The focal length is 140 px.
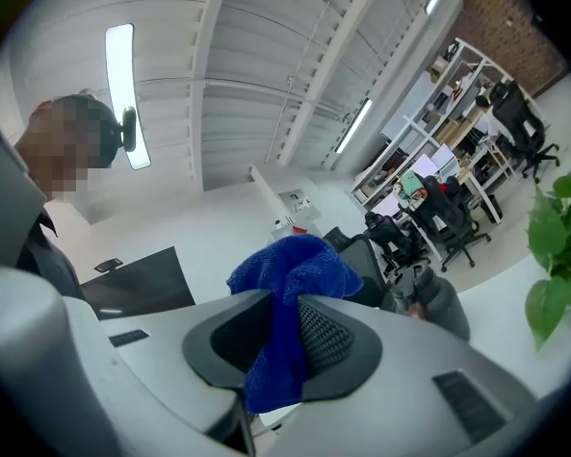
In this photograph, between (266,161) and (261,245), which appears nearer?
(261,245)

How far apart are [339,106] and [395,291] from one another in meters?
3.03

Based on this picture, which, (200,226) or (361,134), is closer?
(200,226)

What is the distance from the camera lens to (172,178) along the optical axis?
1.70m

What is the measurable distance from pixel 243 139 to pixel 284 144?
0.77 meters

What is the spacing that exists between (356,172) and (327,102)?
2.57 m

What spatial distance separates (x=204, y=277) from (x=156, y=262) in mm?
613

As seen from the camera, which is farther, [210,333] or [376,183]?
[376,183]

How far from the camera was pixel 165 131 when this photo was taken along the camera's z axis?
114.8 cm

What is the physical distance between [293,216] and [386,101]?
318.5 centimetres

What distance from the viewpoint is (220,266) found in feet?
4.99

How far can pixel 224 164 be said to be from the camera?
2.02 m

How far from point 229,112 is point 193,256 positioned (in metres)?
1.76

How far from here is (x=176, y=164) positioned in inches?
61.81

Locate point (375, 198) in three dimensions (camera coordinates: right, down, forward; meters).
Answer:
(2.063, -0.669, 2.992)

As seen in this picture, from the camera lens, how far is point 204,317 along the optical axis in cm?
6.5

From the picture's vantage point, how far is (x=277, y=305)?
0.339 feet

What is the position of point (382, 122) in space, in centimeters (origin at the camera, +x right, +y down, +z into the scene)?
(214.4, -229.7, 236.9)

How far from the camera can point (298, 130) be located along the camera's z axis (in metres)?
1.97

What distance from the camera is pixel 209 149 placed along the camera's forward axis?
1.68m

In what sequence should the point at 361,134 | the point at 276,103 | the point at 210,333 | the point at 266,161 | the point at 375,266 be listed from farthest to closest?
the point at 361,134 > the point at 266,161 > the point at 276,103 > the point at 375,266 > the point at 210,333

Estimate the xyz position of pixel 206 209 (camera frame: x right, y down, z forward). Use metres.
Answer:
(-1.086, -0.256, 1.847)

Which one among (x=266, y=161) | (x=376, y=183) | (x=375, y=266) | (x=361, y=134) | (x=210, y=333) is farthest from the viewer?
(x=376, y=183)
